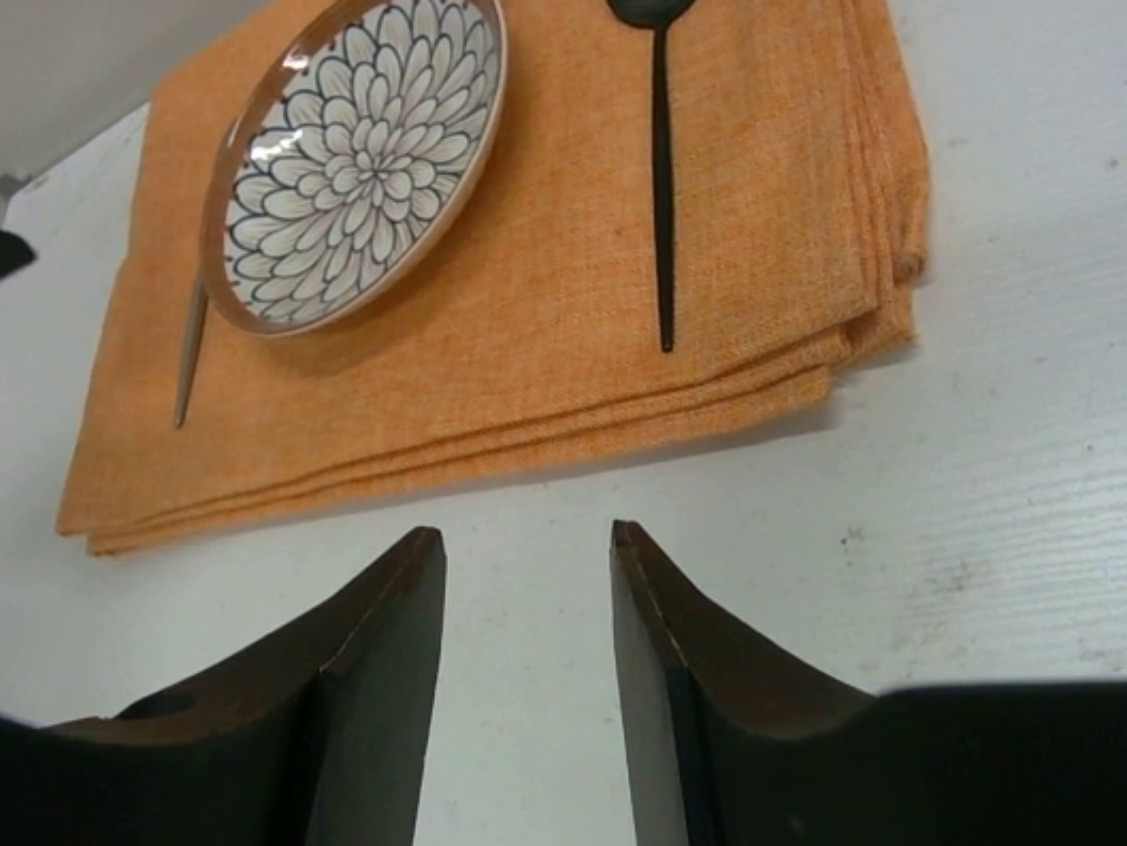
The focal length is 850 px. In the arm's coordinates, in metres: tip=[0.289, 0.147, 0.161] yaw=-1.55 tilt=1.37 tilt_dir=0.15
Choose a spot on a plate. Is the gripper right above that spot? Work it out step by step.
Plate: pixel (354, 152)
Going straight down, the gripper lands at: (798, 664)
Error right in the picture: about -0.189 m
Error up in the picture: about 0.284 m
Picture right, in the arm's axes = (cos(yaw), sin(yaw)) = (cos(-1.55), sin(-1.55)) = (0.021, -1.000)
Picture up, in the arm's axes = (-sin(yaw), cos(yaw)) = (1.000, 0.021)
Move = error right * picture right + error up * picture up = -0.189 * (0.021, -1.000) + 0.284 * (1.000, 0.021) = (0.280, 0.195) m
Goal = tip + move = (0.289, 0.147) + (0.280, 0.195) = (0.569, 0.342) m
Distance to move = sqrt(0.280^2 + 0.195^2) = 0.341 m
Lined up (within 0.02 m)? 0.341 >= 0.02, so no
